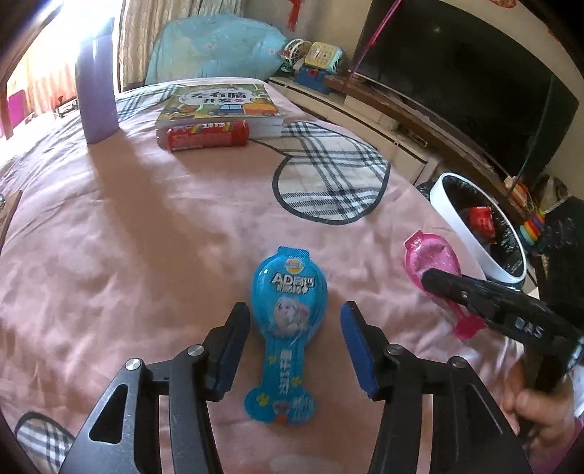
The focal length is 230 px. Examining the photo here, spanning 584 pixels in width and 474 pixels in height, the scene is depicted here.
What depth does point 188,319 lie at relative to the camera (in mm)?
119

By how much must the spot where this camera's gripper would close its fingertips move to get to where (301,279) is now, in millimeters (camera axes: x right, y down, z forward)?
(4, -18, 0)

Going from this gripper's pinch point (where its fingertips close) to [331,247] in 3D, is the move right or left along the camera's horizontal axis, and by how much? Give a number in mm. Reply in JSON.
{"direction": "right", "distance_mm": 28}

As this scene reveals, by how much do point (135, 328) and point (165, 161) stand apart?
0.564 feet

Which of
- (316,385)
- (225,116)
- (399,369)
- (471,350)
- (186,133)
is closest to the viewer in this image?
(399,369)

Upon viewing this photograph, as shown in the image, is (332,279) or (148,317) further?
(332,279)

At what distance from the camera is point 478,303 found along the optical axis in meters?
0.110

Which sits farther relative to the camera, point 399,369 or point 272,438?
point 272,438

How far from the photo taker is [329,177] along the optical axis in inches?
9.10

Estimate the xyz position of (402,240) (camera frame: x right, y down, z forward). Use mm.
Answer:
(102, -10, 199)

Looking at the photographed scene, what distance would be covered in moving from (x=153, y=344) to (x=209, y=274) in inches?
2.33

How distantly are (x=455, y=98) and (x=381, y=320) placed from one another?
1.249 metres

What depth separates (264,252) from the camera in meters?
0.159

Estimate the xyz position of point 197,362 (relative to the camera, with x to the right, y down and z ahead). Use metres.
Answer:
(-0.037, 0.043, 0.073)

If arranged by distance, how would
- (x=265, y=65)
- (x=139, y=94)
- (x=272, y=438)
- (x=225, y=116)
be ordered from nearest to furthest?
(x=272, y=438) → (x=225, y=116) → (x=139, y=94) → (x=265, y=65)

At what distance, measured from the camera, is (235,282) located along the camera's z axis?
141 millimetres

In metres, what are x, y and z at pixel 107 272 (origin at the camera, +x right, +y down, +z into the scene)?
(-0.134, 0.016, 0.119)

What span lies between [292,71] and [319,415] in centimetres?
170.2

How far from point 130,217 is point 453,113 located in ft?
4.340

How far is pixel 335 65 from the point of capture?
1.010m

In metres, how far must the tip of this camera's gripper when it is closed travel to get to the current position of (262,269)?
0.030

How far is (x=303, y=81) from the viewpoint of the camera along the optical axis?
113.6 cm

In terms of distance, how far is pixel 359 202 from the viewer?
0.712ft

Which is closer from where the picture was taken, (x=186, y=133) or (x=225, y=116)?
(x=186, y=133)

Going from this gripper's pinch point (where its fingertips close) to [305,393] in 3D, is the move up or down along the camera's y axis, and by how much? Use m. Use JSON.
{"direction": "down", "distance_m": 0.041}

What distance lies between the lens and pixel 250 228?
6.66 inches

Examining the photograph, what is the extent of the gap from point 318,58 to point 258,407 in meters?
1.573
